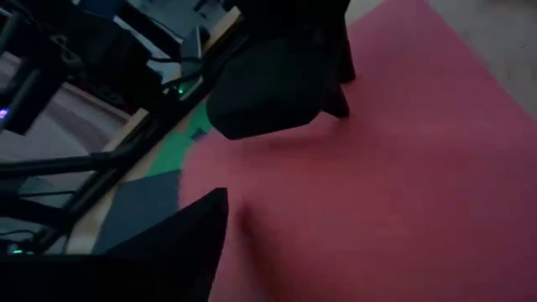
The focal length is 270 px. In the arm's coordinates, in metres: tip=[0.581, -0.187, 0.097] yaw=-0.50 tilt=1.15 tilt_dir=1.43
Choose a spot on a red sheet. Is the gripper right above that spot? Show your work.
Red sheet: at (403, 168)
Where the gripper would land: (372, 250)
Offset right in the picture ≈ 0.032 m
Offset up in the picture ≈ 0.044 m
Picture right, in the arm's axes = (cos(yaw), sin(yaw)) = (cos(-0.50), sin(-0.50)) = (0.878, -0.479)
Picture up, in the arm's axes = (-sin(yaw), cos(yaw)) = (0.479, 0.878)
Move = offset right * picture right + offset up * picture up = 0.032 * (0.878, -0.479) + 0.044 * (0.479, 0.878) = (0.049, 0.023) m
Goal = tip + move = (0.581, -0.187) + (0.049, 0.023) = (0.630, -0.164) m
Distance to move = sqrt(0.049^2 + 0.023^2) = 0.054 m
Lined up (within 0.02 m)? 0.054 >= 0.02, so no
